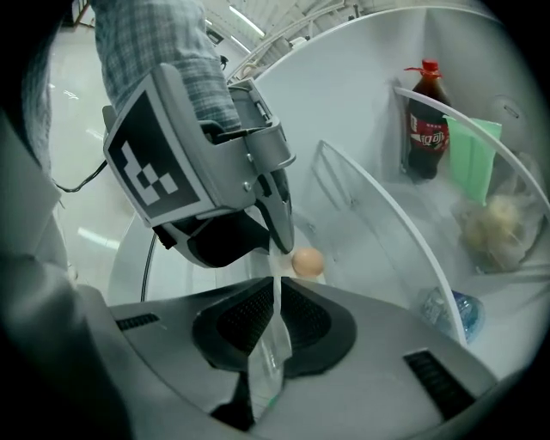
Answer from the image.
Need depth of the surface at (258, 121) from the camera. That's 0.112 m.
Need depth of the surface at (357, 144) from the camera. That's 0.233 m.
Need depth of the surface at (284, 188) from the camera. That's 0.134 m.
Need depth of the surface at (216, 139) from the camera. That's 0.077 m.
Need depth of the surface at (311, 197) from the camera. That's 0.335 m.
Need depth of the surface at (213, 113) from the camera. That's 0.072 m.
